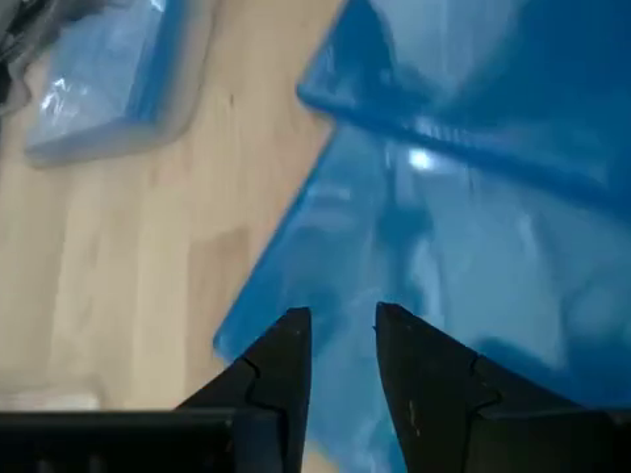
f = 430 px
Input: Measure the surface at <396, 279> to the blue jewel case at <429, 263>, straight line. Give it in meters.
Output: It's about 0.015 m.
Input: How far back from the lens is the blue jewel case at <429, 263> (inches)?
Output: The camera is 6.9 in from the blue jewel case at <429, 263>.
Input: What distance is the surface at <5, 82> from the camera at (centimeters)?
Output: Maybe 47.5 cm.
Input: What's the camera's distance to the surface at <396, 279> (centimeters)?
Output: Close to 18.1 cm.
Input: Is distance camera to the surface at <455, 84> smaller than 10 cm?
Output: No.
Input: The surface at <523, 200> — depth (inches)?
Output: Somewhere near 6.4 in.
